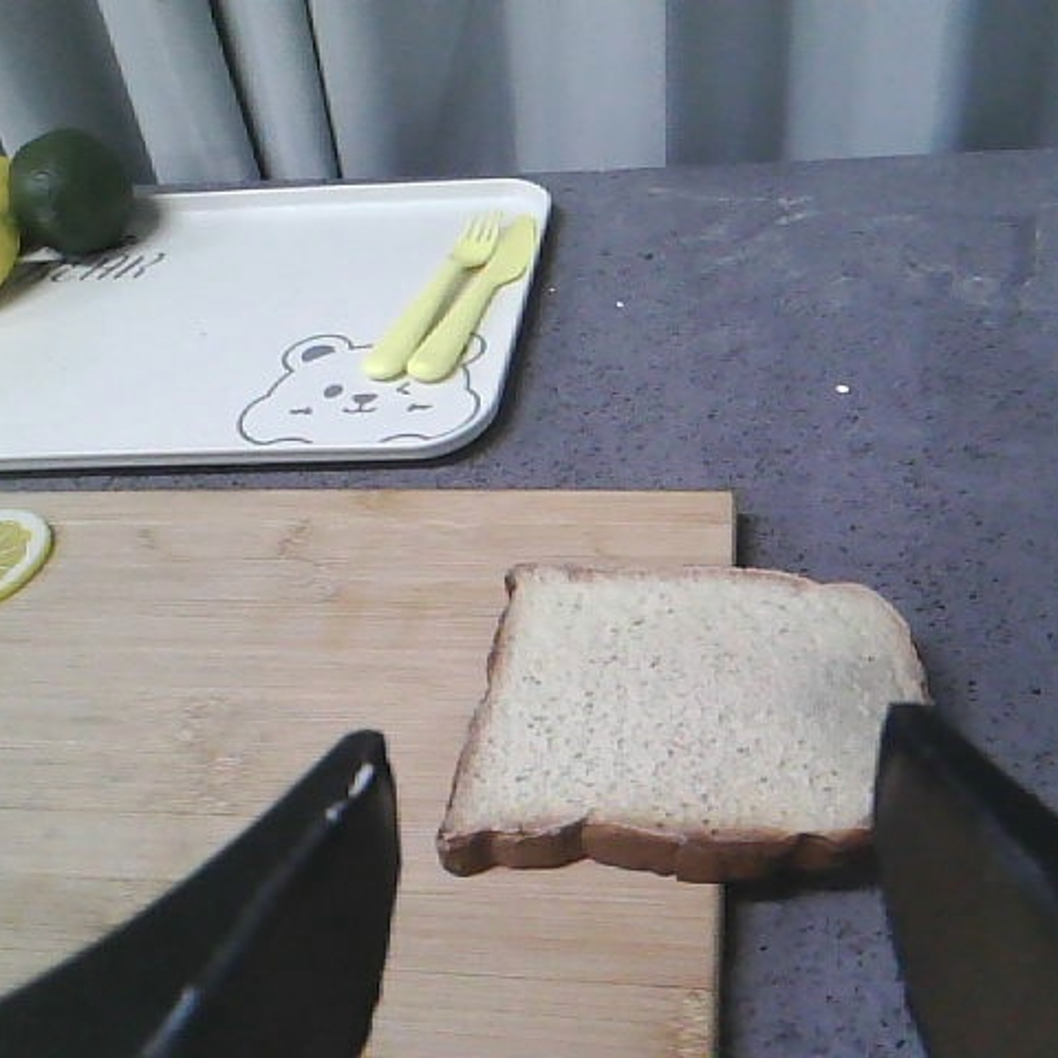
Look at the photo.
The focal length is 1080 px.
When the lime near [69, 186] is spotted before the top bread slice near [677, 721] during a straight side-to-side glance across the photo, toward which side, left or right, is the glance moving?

right

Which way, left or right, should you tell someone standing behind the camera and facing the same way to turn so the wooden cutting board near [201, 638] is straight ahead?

left

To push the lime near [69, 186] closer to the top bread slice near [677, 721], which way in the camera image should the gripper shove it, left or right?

right

